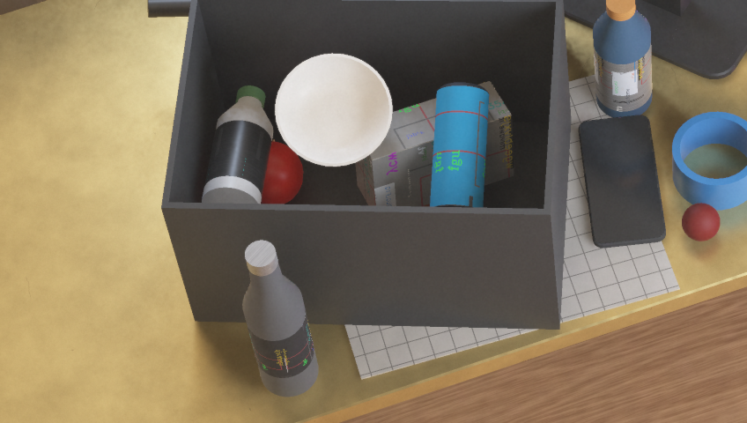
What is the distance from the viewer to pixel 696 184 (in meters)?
2.910

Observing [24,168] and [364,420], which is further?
[364,420]

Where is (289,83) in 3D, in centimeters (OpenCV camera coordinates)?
(-8.5, -12.9, 283.4)

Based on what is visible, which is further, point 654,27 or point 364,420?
point 364,420

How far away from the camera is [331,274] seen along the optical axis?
2.822 m

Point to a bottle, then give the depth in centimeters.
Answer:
(622, 60), 291.8 centimeters

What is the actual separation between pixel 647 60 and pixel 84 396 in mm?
683

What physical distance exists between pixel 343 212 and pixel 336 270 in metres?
0.111

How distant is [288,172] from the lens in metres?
2.940

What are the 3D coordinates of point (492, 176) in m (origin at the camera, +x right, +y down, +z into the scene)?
(0.123, -0.036, 2.905)

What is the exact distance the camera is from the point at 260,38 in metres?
2.924

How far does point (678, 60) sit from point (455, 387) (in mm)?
920

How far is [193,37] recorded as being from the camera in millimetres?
2855

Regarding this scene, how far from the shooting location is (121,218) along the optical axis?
300.6 centimetres

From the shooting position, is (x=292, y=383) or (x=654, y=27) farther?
(x=654, y=27)

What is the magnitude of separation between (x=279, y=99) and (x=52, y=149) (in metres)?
0.353

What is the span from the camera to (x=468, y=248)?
2759 millimetres

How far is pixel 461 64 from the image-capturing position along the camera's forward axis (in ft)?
9.628
